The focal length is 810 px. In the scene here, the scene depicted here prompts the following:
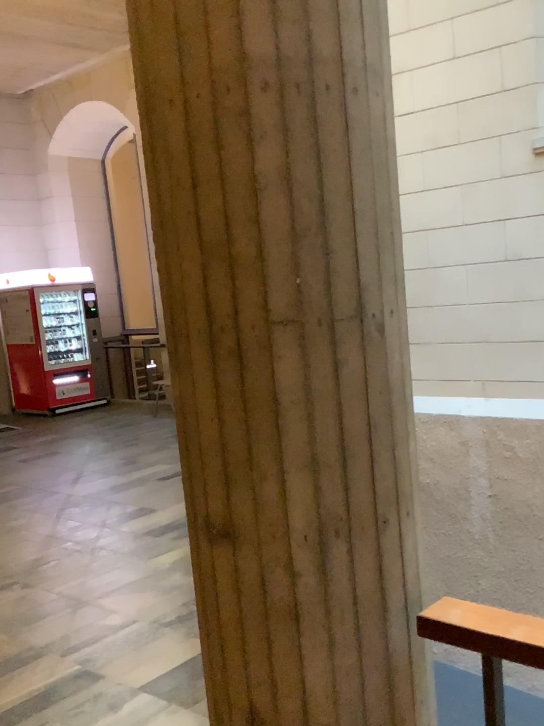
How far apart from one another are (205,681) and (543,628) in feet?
2.53

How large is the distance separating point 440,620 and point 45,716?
214 centimetres

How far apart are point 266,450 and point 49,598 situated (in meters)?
3.19

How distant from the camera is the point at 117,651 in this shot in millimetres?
3657

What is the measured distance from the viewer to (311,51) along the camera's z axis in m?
1.51

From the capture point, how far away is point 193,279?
1603mm

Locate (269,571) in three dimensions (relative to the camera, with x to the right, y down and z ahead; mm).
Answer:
(-4, 420, 1611)

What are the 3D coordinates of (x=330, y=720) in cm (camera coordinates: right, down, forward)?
(12, 73, 163)

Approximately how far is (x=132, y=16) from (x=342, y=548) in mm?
1144

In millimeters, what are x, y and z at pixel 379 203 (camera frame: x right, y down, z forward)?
(213, -314, 1586)

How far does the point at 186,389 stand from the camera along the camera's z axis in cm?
168

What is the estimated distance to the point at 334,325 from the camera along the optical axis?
1.57 m

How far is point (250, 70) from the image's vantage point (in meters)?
1.50

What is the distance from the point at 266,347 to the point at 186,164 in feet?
1.26

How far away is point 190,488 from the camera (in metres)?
1.75

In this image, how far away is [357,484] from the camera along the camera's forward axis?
63.5 inches

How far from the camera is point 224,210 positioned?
1.55 metres

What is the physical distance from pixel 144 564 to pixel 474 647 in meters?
3.47
